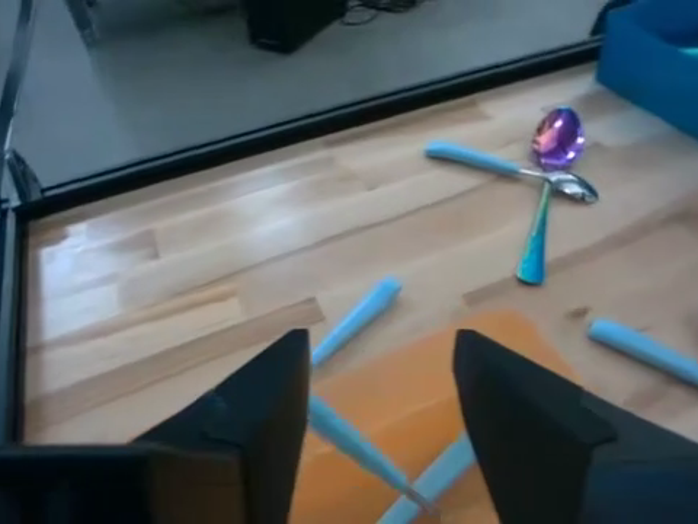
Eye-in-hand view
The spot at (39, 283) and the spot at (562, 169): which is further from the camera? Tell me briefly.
I'd go with the spot at (562, 169).
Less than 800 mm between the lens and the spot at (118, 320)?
yes
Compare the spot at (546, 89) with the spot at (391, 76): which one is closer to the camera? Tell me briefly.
That would be the spot at (546, 89).
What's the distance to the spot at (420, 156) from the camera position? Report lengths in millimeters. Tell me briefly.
The depth is 453 mm.
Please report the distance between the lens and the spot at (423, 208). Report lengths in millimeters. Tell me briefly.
It's about 406 mm away.
